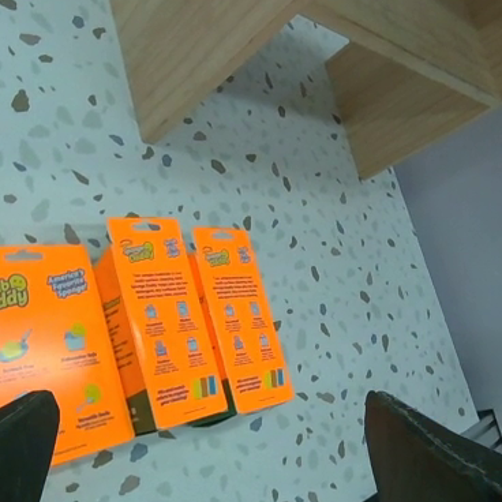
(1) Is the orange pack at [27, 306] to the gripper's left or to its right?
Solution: Left.
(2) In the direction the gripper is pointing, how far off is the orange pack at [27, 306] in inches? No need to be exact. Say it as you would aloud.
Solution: Six inches.
